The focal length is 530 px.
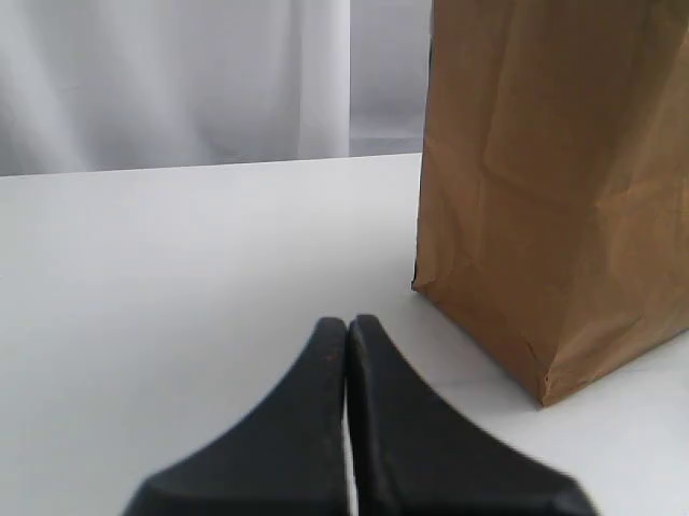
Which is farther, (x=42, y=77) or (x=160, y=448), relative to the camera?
(x=42, y=77)

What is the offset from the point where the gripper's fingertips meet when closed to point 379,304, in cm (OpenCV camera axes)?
(2.7, 2.4, 29.5)

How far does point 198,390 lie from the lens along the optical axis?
34.9cm

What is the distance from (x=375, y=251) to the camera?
0.479m

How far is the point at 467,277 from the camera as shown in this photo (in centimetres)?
35.3

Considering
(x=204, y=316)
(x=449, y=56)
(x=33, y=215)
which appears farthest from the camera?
(x=33, y=215)

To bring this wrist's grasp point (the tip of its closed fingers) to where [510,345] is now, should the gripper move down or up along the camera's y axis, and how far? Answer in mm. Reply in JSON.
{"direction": "down", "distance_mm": 39}

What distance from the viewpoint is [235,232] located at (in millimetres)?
512

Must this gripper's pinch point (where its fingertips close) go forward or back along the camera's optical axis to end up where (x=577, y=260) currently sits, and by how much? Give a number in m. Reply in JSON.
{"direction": "forward", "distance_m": 0.151}

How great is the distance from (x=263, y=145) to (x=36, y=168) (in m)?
0.281

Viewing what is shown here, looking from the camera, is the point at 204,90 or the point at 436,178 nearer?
the point at 436,178

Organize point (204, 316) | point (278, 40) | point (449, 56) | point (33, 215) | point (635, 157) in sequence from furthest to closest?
point (278, 40), point (33, 215), point (204, 316), point (449, 56), point (635, 157)

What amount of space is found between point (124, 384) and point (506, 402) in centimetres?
24.9

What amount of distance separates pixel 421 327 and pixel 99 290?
26.6 centimetres

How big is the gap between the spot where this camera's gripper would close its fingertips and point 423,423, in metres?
0.049

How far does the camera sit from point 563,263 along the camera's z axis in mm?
277

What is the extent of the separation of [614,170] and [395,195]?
32.9 cm

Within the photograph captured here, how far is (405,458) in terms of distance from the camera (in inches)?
2.44

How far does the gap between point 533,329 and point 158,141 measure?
1.743 ft

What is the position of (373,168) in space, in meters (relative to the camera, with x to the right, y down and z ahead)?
(0.036, -0.077, 0.620)

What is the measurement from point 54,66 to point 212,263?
1.115 feet

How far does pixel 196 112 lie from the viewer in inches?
26.17

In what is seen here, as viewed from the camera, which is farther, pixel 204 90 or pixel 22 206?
pixel 204 90

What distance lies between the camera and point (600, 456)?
0.299 metres

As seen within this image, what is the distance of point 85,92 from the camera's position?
635mm

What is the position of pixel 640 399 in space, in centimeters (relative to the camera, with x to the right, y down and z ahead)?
(18.4, 10.2, 33.1)

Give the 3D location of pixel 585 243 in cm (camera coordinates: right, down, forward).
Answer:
(12.0, 0.5, 26.5)
